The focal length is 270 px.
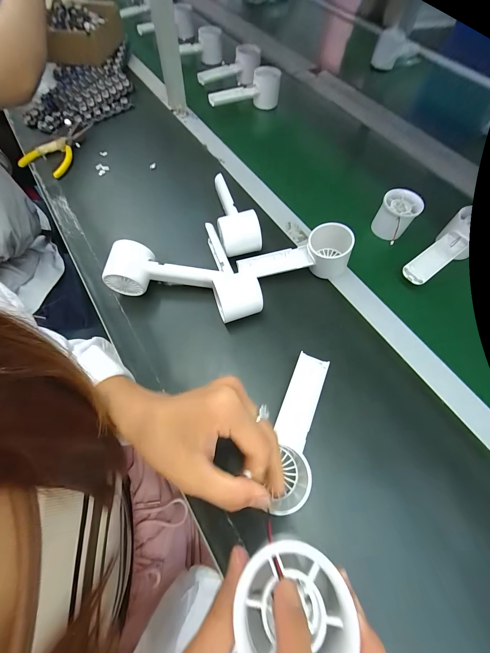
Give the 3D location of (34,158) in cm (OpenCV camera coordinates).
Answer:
(-38.7, -30.9, 48.8)

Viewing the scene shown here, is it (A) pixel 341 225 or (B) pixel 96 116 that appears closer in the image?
(A) pixel 341 225

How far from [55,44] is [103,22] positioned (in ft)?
0.379

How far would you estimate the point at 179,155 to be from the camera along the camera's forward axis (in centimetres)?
50.2

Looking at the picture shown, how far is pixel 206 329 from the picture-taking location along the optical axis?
0.396 meters

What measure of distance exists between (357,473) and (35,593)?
0.926 ft

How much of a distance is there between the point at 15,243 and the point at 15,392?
1.849ft

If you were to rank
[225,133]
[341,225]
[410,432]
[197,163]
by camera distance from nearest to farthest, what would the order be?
1. [410,432]
2. [341,225]
3. [197,163]
4. [225,133]

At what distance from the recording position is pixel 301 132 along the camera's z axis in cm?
68.0

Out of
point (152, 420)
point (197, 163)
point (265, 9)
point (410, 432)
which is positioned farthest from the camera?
point (265, 9)

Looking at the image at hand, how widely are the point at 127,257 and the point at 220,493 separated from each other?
0.959ft

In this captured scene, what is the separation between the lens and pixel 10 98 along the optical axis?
0.494 meters

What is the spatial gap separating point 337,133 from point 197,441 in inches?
33.50

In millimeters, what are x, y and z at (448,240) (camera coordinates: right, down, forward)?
(291, -123, 379)

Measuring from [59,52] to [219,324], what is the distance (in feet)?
2.347

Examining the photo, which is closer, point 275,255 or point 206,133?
point 275,255

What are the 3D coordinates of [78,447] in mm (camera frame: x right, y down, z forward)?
(-106, 77, 168)

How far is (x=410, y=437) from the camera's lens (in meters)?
0.297

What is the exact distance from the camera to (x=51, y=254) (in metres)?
0.653

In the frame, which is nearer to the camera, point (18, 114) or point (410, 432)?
point (410, 432)

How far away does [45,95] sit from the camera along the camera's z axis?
0.528m

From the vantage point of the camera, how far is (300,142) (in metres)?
0.710

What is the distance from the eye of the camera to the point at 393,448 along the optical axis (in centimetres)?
29.7
